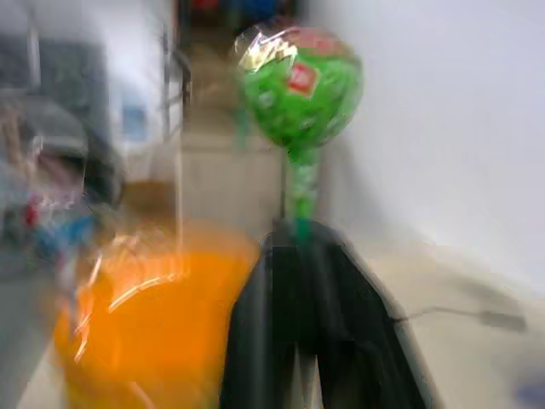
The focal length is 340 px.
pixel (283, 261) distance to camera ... 7.2 cm
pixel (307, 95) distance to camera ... 8.4 cm
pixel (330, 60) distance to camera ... 8.5 cm
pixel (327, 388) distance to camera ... 6.4 cm
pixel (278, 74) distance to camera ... 8.4 cm
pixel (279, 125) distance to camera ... 8.7 cm
